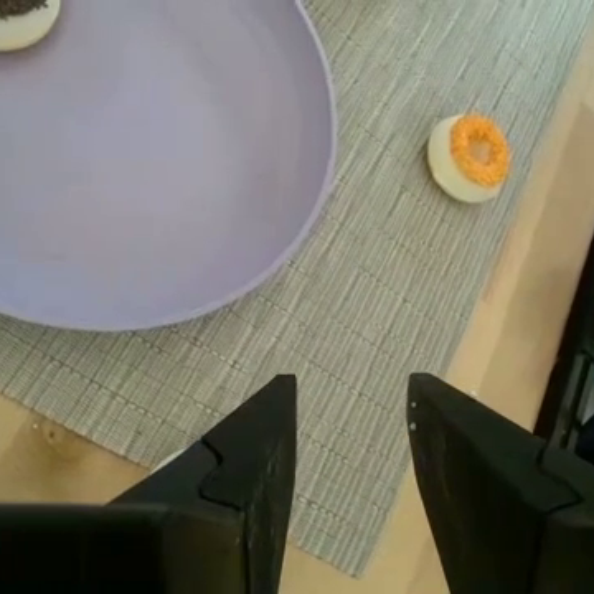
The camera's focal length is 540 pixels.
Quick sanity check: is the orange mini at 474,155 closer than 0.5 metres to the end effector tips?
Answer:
Yes.
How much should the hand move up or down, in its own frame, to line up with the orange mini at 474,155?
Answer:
0.032 metres up.
